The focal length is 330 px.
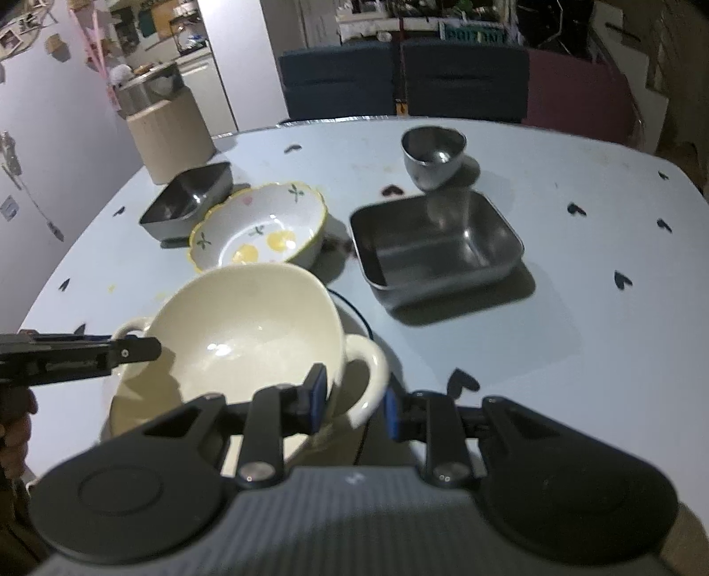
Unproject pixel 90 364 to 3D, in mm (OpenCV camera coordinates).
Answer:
(-180, 42, 166)

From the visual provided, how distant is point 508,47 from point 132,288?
1.11m

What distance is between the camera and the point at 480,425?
86 mm

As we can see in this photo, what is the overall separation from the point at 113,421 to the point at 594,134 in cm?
225.6

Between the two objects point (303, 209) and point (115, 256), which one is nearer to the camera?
point (303, 209)

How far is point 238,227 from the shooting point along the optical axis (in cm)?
41.0

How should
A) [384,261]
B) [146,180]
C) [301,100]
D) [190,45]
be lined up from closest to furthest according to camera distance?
[384,261]
[146,180]
[301,100]
[190,45]

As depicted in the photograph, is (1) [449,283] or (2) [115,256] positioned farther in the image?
(2) [115,256]

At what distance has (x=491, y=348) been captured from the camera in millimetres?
278

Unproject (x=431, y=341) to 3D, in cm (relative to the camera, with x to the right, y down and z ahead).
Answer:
(6.7, 3.5, 29.2)

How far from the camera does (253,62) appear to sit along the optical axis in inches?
65.84

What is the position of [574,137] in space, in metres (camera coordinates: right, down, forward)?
(0.439, -0.334, 0.500)

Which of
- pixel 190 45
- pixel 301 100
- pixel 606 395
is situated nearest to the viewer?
pixel 606 395

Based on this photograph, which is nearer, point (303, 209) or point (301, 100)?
point (303, 209)

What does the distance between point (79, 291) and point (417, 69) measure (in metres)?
1.02

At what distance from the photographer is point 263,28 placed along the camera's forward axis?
1.46m

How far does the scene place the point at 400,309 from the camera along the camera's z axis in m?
0.32

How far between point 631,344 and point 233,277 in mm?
383

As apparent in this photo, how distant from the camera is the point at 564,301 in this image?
11.58 inches

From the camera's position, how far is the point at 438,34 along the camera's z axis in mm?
1413

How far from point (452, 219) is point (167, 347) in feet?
1.02

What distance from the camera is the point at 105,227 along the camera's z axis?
519 mm

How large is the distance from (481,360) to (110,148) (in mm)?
1276
